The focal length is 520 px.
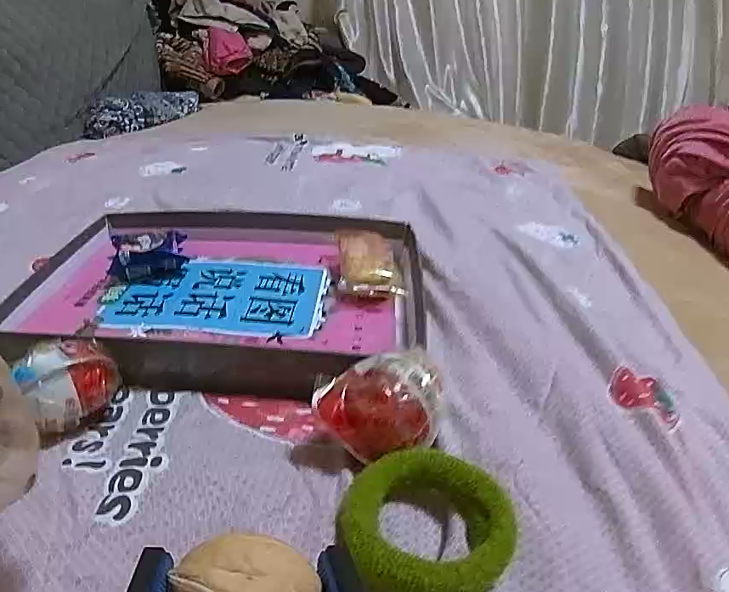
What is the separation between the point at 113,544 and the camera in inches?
7.17

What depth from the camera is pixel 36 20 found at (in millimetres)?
998

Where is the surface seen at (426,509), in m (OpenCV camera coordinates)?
(0.031, 0.095, 0.223)

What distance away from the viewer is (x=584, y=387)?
32.2 cm

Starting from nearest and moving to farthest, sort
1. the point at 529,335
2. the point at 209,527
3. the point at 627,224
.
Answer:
1. the point at 209,527
2. the point at 529,335
3. the point at 627,224

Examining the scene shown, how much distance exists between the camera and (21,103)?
0.947 m

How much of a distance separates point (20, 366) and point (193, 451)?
111 millimetres

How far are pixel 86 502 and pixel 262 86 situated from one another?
6.040ft

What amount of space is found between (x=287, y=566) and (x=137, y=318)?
12.25 inches

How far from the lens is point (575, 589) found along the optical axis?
0.185 metres

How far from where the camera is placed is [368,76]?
2.412 m

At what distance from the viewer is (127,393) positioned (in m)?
0.296

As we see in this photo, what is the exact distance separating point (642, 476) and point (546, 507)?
0.231 feet

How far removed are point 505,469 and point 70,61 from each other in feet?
4.588

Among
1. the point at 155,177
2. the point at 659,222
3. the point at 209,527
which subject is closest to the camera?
the point at 209,527

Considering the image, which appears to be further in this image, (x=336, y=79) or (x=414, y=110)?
(x=336, y=79)

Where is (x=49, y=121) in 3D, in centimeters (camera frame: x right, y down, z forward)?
(-70.9, -47.1, 105.0)

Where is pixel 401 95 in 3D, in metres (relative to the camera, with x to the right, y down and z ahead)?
(0.216, -0.979, 2.414)

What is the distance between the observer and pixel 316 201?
591mm

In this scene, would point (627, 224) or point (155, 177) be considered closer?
point (155, 177)

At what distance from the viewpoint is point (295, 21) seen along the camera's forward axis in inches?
79.31

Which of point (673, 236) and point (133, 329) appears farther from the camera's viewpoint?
point (673, 236)

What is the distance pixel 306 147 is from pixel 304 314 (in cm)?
55.5
